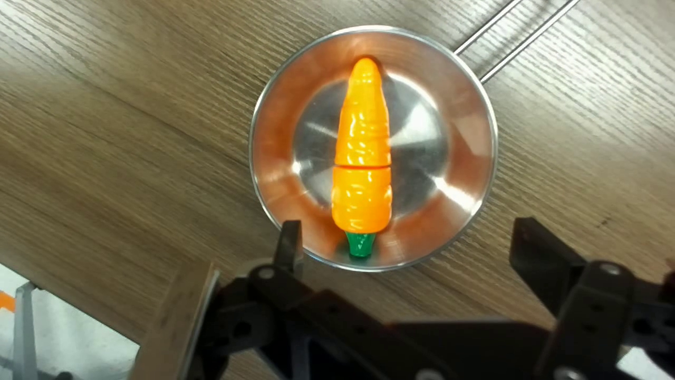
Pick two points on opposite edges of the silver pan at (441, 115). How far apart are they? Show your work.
Real span ~ 12.1 cm
Edge pixels: (291, 57), (496, 152)
Span in the image = sqrt((496 - 291)**2 + (152 - 57)**2) = 226 px
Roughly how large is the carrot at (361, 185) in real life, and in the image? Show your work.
Real span ~ 10.8 cm
Edge pixels: (361, 59), (361, 256)
Span in the image = 256 - 59 = 197 px
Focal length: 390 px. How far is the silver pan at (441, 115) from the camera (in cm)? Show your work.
Depth = focal length * real span / span in the image = 390 * 12.1 / 226 = 20.9 cm
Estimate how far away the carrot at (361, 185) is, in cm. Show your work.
Depth = focal length * real span / span in the image = 390 * 10.8 / 197 = 21.4 cm
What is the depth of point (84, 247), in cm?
26.1
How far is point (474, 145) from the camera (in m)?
0.21
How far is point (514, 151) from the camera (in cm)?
23.1
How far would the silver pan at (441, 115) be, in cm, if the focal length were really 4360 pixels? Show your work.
Depth = focal length * real span / span in the image = 4360 * 12.1 / 226 = 233.4 cm
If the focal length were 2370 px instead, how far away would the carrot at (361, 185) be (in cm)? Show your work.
Depth = focal length * real span / span in the image = 2370 * 10.8 / 197 = 129.9 cm
